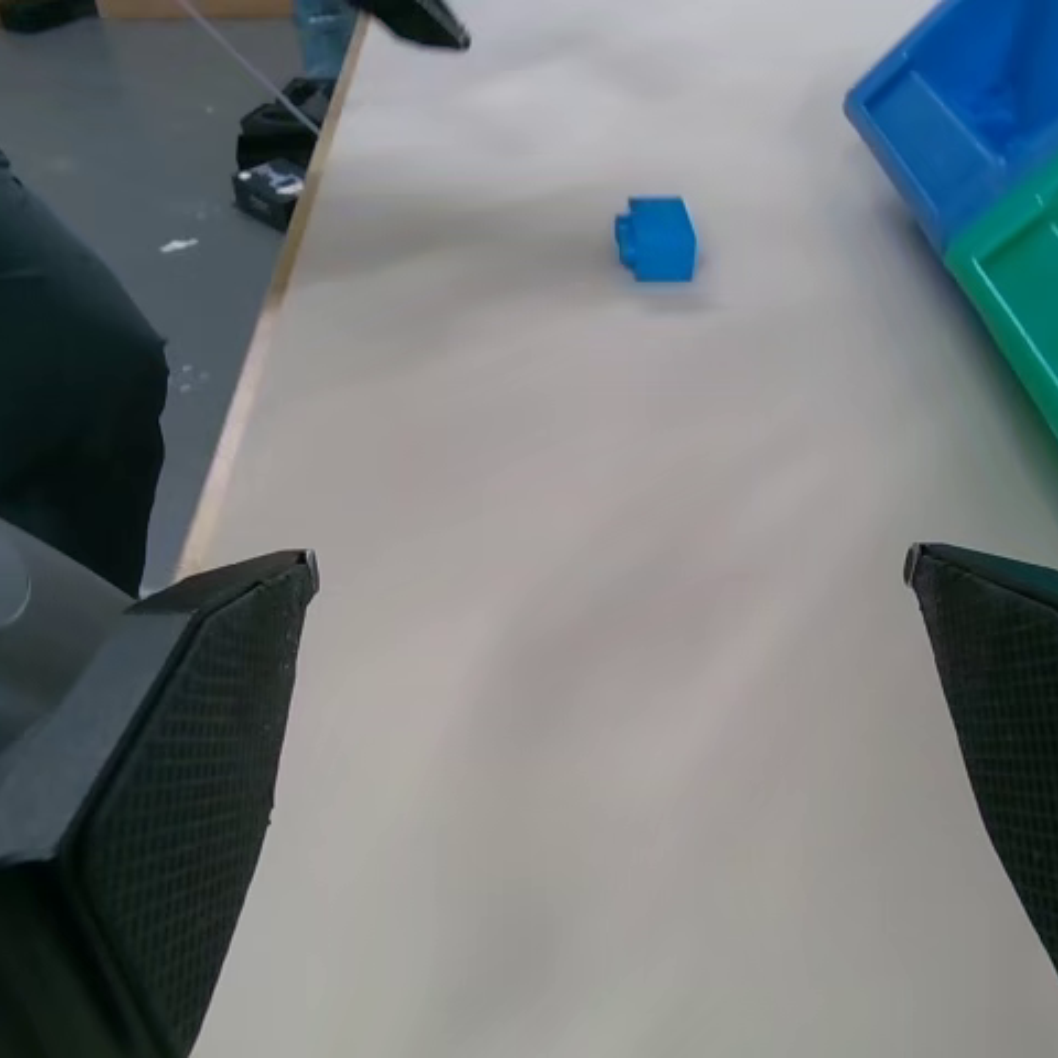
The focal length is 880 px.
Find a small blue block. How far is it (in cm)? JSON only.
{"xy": [655, 232], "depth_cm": 27.4}
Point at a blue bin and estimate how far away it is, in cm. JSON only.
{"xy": [992, 82], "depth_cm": 31.1}
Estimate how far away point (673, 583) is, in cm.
19.1
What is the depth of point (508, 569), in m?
0.193
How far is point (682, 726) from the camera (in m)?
0.164
